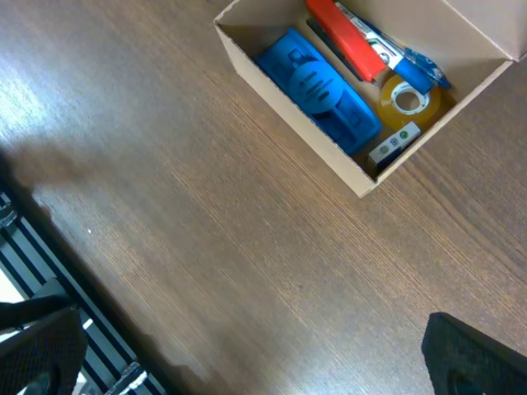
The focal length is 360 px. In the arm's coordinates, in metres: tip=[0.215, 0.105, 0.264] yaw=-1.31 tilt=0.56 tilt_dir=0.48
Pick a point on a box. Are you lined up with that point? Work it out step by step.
Box: pixel (477, 34)
Where the gripper would land: (292, 261)
Gap right in the image: about 0.144 m
Gap up in the image: about 0.178 m
Image right, in the arm's axes = (cos(yaw), sin(yaw)) = (cos(-1.31), sin(-1.31)) = (0.258, -0.966)
Image up, in the arm's axes = (-sin(yaw), cos(yaw)) = (0.966, 0.258)
Move = gap right * image right + gap up * image up = 0.144 * (0.258, -0.966) + 0.178 * (0.966, 0.258) = (0.209, -0.093) m
Goal = tip + move = (0.215, 0.105) + (0.209, -0.093) = (0.424, 0.012) m
Length of the move = sqrt(0.209^2 + (-0.093)^2) = 0.229 m
Lined up (within 0.02 m)? 0.229 >= 0.02, so no
